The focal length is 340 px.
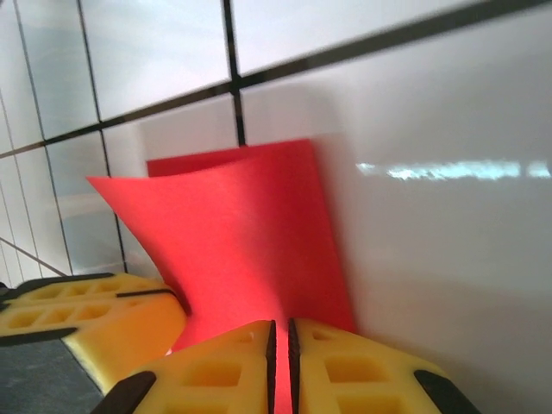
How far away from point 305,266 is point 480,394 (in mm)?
44

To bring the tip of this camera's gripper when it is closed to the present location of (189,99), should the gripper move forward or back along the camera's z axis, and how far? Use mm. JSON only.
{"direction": "forward", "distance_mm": 18}

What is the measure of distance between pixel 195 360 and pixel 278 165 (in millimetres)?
47

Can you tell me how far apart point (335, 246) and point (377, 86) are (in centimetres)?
3.7

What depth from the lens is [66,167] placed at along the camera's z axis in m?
0.208

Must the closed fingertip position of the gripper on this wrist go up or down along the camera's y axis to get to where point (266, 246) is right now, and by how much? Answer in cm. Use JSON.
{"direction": "up", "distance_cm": 2.5}

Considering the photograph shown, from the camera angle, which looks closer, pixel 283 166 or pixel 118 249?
pixel 283 166

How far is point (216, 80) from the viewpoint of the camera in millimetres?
101

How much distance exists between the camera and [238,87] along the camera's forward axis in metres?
0.095

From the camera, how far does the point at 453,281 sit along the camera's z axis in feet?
0.216

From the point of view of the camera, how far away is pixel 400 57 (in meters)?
0.064

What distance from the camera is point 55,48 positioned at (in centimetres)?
18.3

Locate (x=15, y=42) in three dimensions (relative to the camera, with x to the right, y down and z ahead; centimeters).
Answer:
(-17.6, -11.4, 22.9)

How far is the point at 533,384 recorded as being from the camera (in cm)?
6.0

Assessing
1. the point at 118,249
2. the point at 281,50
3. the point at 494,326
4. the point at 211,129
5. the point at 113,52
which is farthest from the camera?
the point at 118,249

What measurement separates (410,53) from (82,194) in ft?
0.639

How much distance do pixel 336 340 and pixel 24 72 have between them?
0.269 m

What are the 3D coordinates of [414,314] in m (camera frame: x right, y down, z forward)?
(0.030, 0.022, 0.073)

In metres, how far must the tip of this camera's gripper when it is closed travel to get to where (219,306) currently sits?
0.031

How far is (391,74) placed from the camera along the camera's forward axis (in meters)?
0.066

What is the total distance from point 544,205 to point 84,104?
19.0 centimetres

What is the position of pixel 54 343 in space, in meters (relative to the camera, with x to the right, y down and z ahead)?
(-0.069, 0.042, 0.106)

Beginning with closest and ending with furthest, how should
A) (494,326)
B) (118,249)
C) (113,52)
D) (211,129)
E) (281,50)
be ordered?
(494,326), (281,50), (211,129), (113,52), (118,249)

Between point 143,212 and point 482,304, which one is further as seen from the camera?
point 143,212

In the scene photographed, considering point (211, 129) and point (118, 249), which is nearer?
point (211, 129)

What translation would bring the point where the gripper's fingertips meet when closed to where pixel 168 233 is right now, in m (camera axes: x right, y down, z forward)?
(-0.040, -0.026, 0.027)

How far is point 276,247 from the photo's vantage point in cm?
9.0
